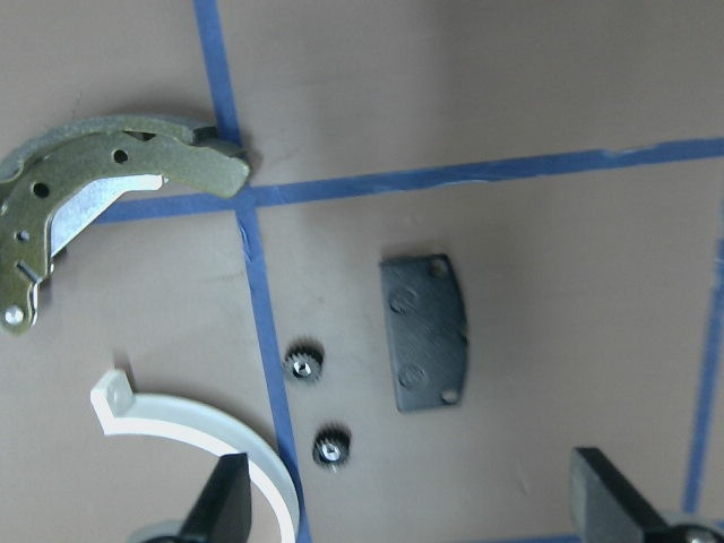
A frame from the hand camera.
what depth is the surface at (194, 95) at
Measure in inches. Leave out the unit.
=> 9.6
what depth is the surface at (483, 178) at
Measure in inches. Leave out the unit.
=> 10.0
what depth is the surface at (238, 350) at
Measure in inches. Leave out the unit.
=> 11.3
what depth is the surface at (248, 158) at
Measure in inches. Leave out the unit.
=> 9.9
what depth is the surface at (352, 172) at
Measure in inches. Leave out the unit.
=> 10.0
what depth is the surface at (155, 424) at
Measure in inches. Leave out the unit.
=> 10.9
